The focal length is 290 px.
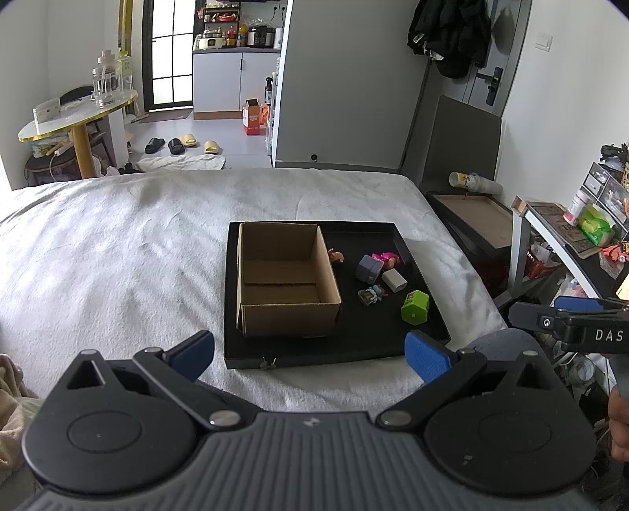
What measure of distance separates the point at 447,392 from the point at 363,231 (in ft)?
2.178

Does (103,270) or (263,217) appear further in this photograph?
(263,217)

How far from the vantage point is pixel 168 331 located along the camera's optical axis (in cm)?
46.0

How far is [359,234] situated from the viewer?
0.714 m

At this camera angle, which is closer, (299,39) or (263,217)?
(263,217)

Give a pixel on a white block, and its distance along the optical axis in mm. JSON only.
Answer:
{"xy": [394, 280], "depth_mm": 593}

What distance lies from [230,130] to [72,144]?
156.2 cm

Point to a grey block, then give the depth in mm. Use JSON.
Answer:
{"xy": [370, 268], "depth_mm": 575}

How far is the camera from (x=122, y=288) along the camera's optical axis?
0.505m

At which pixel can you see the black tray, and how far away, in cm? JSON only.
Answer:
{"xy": [236, 350], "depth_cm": 43.7}

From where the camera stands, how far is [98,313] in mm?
454

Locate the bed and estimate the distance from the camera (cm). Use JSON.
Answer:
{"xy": [118, 244], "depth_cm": 60.3}

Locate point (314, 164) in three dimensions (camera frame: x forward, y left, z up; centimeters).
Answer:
(191.2, -2.2, 67.0)

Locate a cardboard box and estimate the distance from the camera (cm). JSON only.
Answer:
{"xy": [285, 279], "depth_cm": 55.5}

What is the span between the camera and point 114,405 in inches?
2.15

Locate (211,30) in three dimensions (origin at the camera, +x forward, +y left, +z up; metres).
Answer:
(2.216, 1.046, 2.444)

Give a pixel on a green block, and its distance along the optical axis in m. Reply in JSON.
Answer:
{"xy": [415, 307], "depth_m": 0.516}

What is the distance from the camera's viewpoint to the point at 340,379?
44.2 cm

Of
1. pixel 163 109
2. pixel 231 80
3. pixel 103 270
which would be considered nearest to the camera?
pixel 103 270

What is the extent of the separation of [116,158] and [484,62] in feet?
7.411

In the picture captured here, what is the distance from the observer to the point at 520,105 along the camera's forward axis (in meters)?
0.873

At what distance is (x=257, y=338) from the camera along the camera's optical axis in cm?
45.9

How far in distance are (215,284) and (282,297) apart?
137 mm
